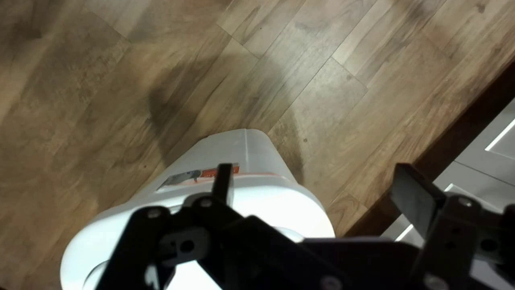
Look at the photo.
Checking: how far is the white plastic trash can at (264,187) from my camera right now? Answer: Maybe 31.1 cm.
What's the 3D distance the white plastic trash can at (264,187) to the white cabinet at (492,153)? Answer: Approximately 66.7 cm.
